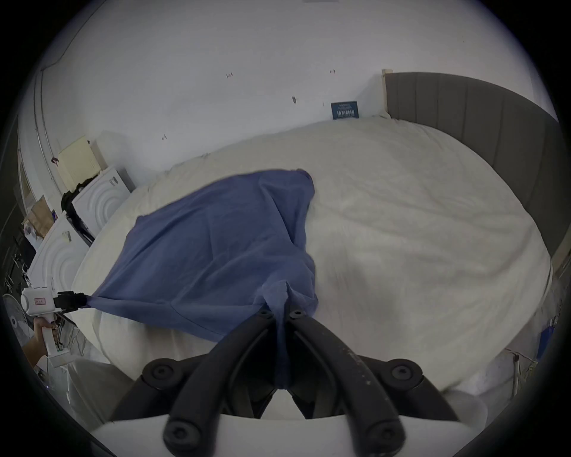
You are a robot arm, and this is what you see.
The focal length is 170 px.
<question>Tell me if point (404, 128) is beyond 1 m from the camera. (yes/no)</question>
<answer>No.</answer>
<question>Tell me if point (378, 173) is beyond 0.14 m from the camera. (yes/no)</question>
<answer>Yes.</answer>
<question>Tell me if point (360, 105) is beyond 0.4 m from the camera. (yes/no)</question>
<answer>Yes.</answer>
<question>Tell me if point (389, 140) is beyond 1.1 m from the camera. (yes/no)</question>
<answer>No.</answer>
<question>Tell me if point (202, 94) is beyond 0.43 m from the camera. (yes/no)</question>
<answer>Yes.</answer>
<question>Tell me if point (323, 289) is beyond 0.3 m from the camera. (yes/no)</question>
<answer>No.</answer>
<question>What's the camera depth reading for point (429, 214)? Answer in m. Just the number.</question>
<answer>0.230</answer>
